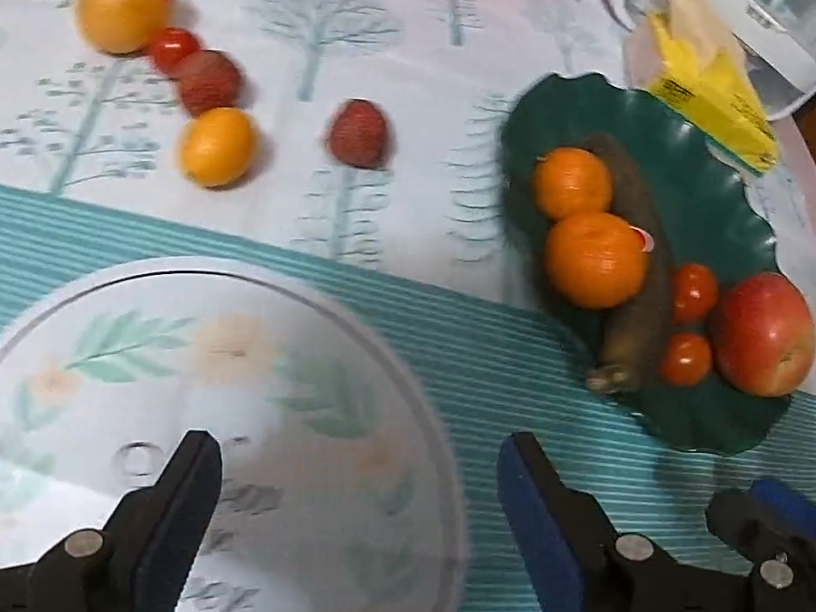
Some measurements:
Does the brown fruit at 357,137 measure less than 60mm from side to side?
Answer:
yes
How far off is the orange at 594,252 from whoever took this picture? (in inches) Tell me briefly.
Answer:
The orange at 594,252 lies at roughly 8in from the camera.
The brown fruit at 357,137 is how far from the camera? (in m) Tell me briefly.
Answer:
The brown fruit at 357,137 lies at roughly 0.22m from the camera.
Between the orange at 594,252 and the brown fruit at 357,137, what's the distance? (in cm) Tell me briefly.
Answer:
The distance from the orange at 594,252 to the brown fruit at 357,137 is 11cm.
